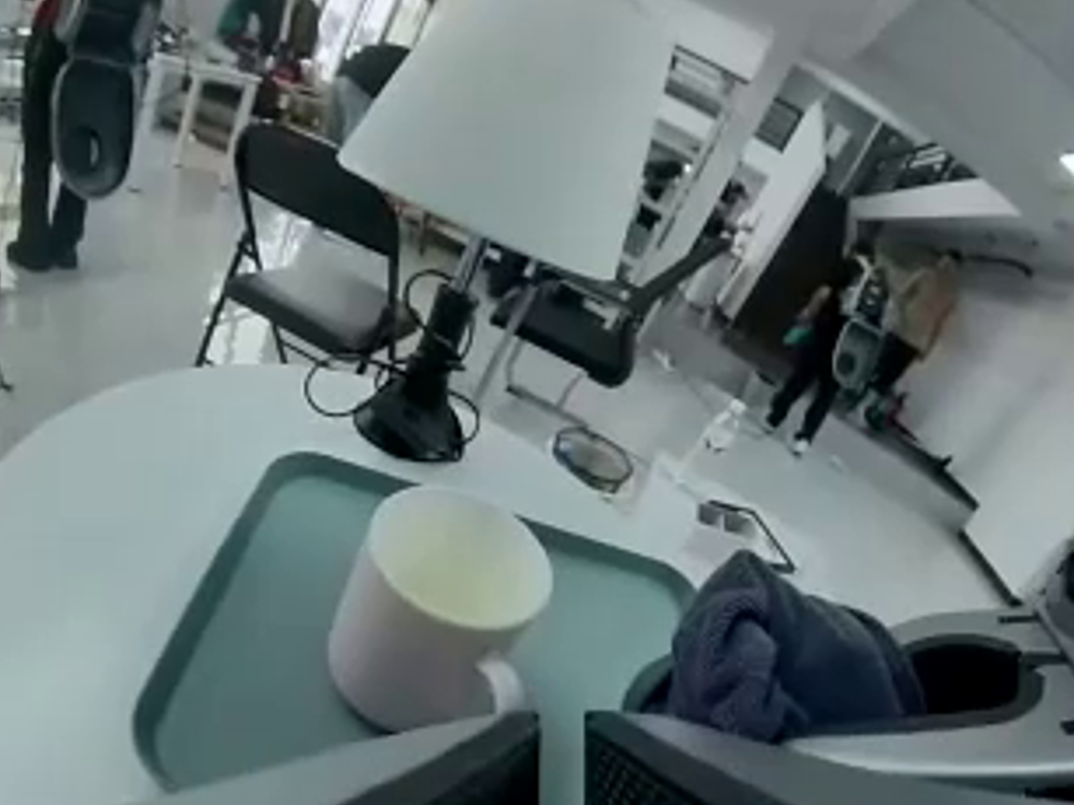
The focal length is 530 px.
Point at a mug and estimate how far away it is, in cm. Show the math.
Location: (453, 575)
Edges: (343, 592), (521, 633)
Span in pixels = √((521 − 343)² + (633 − 592)²) = 183 px
Physical span ≈ 7.3 cm
Distance from the camera = focal length × physical span ÷ span in pixels = 530 × 7.3 ÷ 183 = 21.1 cm
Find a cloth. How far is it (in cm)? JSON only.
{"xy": [771, 663], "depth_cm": 14.0}
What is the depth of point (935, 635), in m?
0.160
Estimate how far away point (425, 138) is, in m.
0.266
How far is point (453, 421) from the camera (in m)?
0.449
